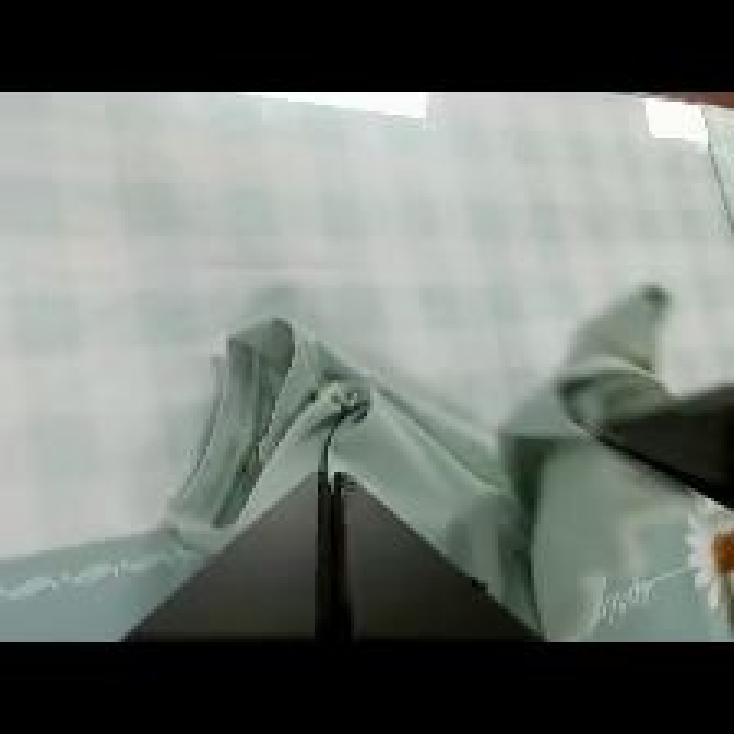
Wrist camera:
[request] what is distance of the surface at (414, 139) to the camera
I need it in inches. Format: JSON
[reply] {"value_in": 25.5}
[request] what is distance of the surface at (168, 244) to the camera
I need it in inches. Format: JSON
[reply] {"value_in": 20.4}
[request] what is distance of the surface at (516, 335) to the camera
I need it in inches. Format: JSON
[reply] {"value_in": 26.1}
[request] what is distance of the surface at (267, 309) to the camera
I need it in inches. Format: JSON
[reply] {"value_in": 21.5}
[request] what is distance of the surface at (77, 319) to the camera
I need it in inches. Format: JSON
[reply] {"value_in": 18.8}
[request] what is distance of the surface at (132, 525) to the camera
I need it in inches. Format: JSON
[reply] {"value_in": 18.4}
